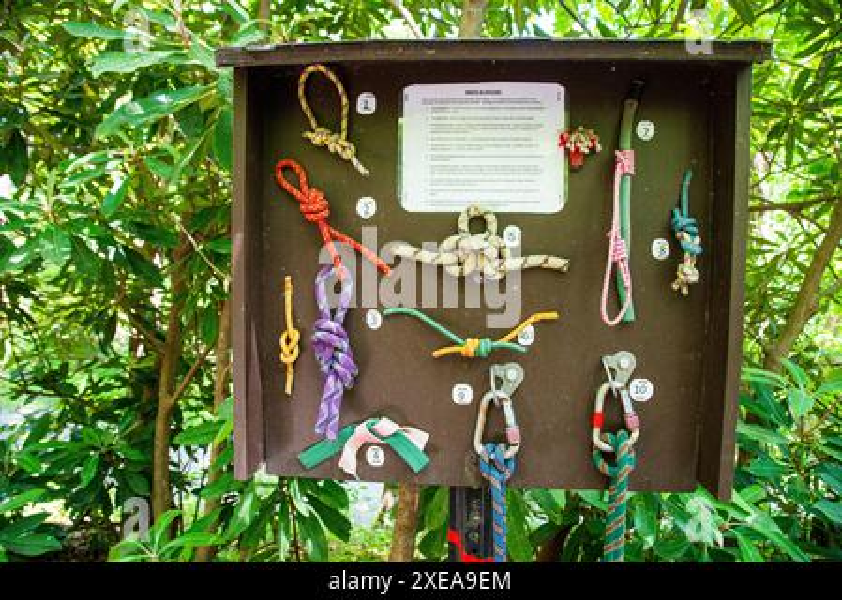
Input: How long is the knotted rope loop located at column 617, row 242 please?
Output: 0.29 m
Input: Length of the red rope knot located at column 321, row 216?
Output: 0.26 m
Input: Estimate the purple rope knot located at column 332, row 349's real width, not how big it looks in the image.
Output: 0.07 m
